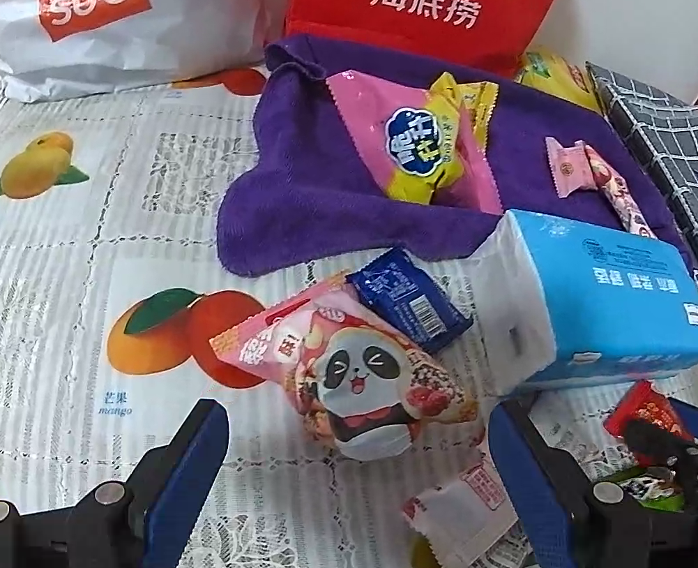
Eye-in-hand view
What is the true 3D distance from the spot at pixel (593, 384) to the spot at pixel (97, 301)? Answer: about 275 mm
Need depth of the spot at pixel (657, 489) from the camera. Answer: about 150 mm
I'd like the distance from the camera to the spot at pixel (136, 426). Answer: about 164 mm
In three-dimensional space, how far apart are the spot at pixel (657, 489) and the spot at pixel (460, 211)? Answer: about 183 mm
